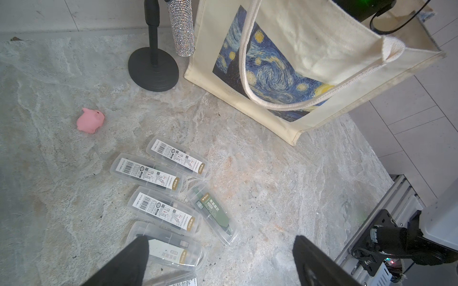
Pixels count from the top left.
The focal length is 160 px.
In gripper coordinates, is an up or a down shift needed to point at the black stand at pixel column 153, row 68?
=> Up
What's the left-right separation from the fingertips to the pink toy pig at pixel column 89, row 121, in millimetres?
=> 238 millimetres left
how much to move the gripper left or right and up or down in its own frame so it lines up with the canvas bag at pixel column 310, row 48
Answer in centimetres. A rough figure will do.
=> 12 centimetres right, 11 centimetres up
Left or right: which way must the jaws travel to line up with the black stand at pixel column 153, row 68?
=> Left
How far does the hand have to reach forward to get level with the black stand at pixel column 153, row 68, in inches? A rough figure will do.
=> 14 inches
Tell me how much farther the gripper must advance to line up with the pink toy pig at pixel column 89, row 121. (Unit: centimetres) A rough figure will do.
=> 22 centimetres
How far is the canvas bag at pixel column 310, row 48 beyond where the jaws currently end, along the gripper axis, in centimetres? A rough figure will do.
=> 19 centimetres
